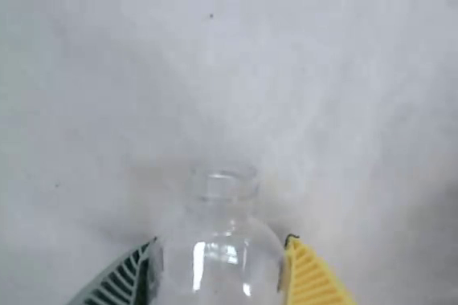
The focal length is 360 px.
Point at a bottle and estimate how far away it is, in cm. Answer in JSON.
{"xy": [218, 296], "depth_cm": 12.9}
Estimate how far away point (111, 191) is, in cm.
12.4
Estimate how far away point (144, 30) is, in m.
0.103
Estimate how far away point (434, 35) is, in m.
0.102
